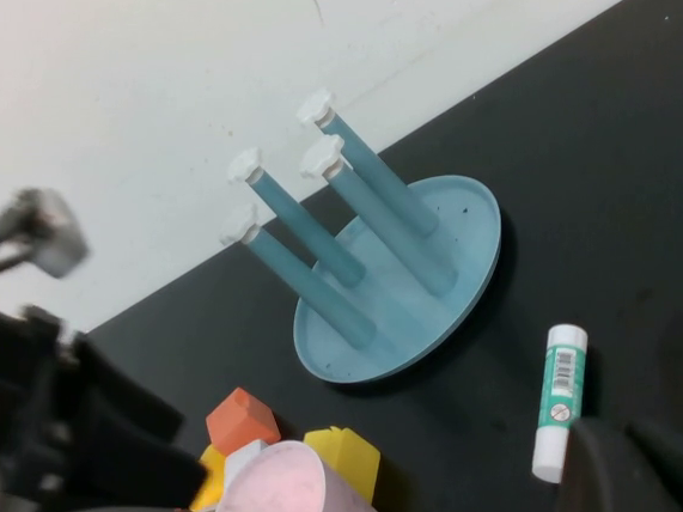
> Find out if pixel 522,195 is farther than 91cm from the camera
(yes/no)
No.
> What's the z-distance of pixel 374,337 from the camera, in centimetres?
46.8cm.
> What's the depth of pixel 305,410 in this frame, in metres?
0.478m.
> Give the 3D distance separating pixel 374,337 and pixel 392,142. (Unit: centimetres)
22.9cm.
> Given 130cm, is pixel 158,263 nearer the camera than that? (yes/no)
Yes.
